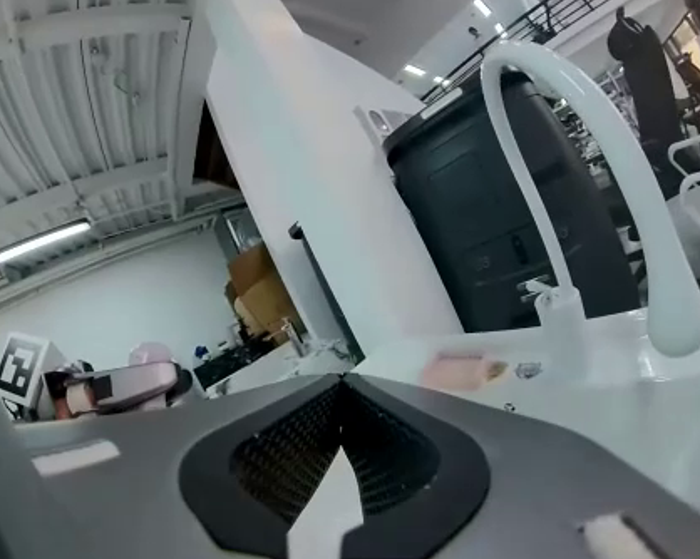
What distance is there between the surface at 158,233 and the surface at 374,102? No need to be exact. 325 cm.
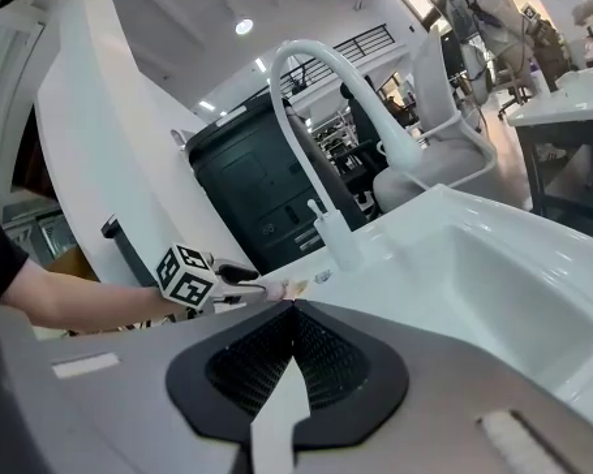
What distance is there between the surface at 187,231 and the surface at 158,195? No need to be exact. 13 cm.
